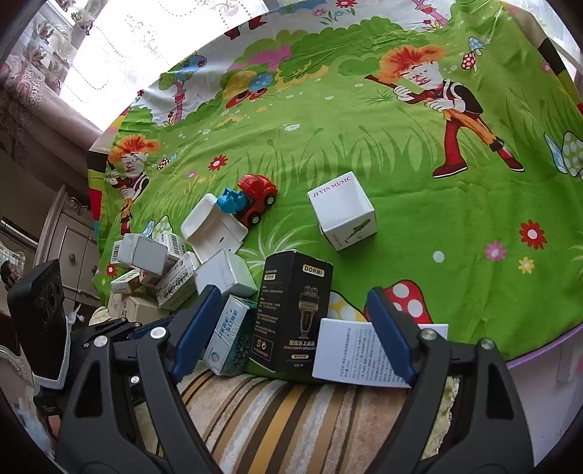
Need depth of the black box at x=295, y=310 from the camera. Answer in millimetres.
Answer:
139
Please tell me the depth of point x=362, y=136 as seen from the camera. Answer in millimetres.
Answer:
232
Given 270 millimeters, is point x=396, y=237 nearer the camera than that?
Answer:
Yes
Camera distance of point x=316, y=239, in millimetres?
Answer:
203
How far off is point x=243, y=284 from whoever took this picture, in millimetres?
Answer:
187
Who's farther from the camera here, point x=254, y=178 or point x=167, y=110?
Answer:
point x=167, y=110
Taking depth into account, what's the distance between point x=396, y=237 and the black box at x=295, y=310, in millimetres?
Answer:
102
